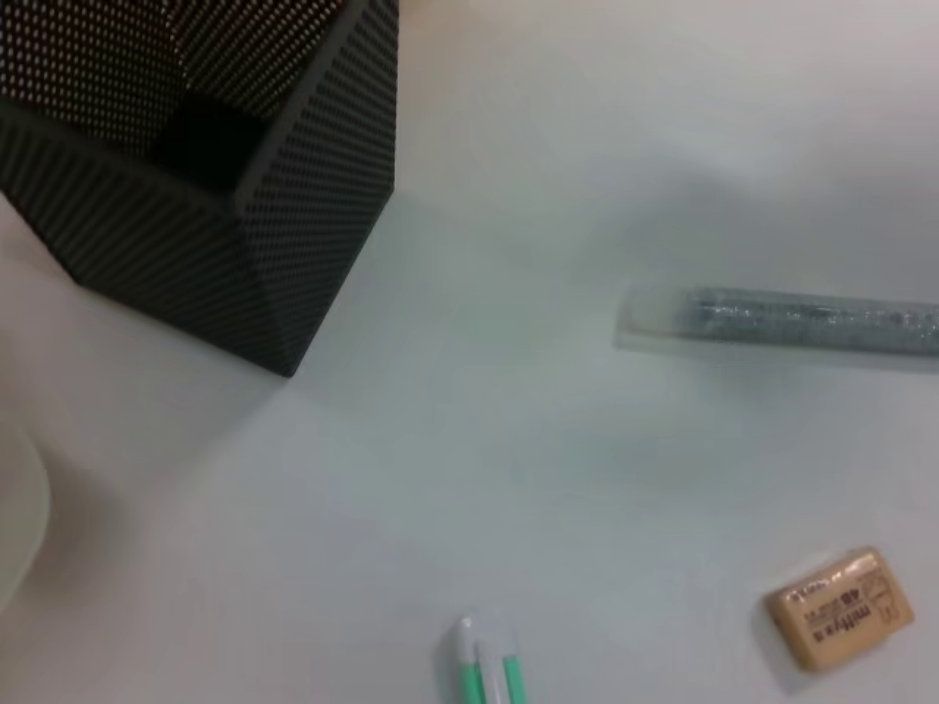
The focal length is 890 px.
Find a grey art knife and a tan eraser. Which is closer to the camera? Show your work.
Grey art knife: at (793, 320), depth ≈ 26.4 cm
Tan eraser: at (841, 609), depth ≈ 23.8 cm
Depths: 23.8 < 26.4
Closer to the camera: tan eraser
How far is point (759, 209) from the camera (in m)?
0.287
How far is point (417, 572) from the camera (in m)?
0.242
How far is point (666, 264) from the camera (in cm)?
27.8
